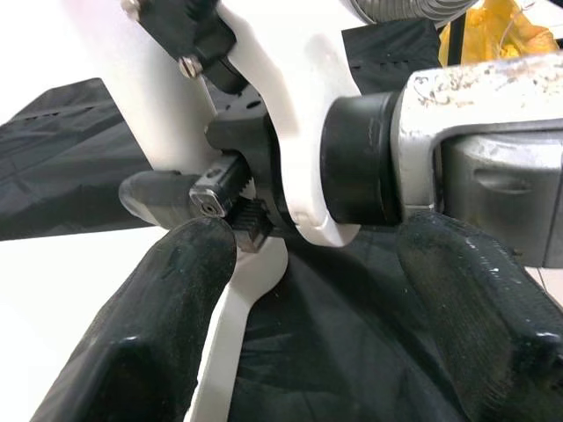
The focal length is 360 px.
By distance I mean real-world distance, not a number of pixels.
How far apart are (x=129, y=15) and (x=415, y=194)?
0.086m

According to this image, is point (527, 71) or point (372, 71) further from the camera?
point (372, 71)

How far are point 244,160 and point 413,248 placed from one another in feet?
0.203

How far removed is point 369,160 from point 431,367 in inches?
4.62

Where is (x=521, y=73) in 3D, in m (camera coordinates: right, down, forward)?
(0.054, -0.032, 0.082)

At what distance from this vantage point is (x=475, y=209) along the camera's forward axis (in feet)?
0.290

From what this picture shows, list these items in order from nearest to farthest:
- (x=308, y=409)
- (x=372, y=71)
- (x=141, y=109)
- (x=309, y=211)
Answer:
(x=309, y=211) < (x=141, y=109) < (x=308, y=409) < (x=372, y=71)

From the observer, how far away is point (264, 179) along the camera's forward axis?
11.7 centimetres

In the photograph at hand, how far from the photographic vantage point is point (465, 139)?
0.083 metres

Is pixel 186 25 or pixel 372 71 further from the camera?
pixel 372 71

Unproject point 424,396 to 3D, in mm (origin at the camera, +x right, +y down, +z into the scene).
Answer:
(60, 82, 156)

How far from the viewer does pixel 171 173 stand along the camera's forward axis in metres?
0.146

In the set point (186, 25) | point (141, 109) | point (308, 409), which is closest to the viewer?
point (186, 25)

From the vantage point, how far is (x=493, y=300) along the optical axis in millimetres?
59

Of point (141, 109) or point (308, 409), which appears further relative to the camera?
point (308, 409)

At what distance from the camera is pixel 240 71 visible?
9.3 centimetres

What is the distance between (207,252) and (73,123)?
464mm

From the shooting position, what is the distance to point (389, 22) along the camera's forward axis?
1.511ft

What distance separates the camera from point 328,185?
107mm

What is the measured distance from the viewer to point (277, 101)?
0.096 metres

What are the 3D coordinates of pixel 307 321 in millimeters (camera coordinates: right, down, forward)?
(11, 61, 195)

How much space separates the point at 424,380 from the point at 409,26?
418 mm

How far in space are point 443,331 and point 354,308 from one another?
0.122m
